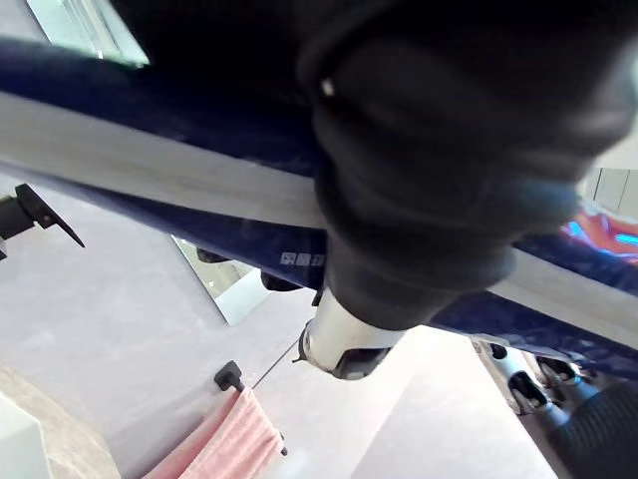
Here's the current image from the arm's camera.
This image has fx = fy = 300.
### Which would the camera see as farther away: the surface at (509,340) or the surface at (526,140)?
the surface at (509,340)

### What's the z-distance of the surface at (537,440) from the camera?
5.8 inches

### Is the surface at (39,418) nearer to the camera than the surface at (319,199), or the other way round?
the surface at (319,199)

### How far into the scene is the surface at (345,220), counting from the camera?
2.4 inches

